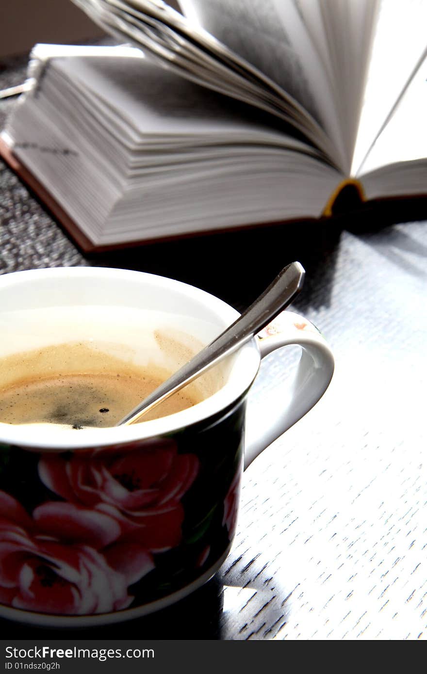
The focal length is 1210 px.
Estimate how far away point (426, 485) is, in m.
0.47
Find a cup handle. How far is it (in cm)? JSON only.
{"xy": [298, 385], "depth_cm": 42.8}
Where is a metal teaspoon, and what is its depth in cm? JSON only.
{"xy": [228, 338], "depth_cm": 39.2}
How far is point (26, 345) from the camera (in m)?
0.44
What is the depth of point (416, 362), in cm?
55.7
